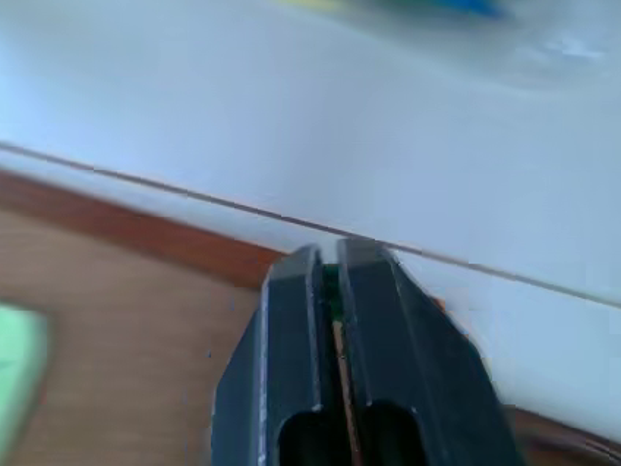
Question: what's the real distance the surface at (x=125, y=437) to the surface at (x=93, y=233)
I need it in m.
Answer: approximately 0.08 metres

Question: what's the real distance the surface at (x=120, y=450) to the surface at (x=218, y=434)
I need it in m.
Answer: approximately 0.12 metres

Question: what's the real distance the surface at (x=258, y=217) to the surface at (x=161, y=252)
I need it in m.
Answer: approximately 0.05 metres

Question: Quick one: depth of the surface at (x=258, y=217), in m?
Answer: approximately 0.24 metres

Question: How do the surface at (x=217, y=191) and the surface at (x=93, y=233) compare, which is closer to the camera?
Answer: the surface at (x=93, y=233)

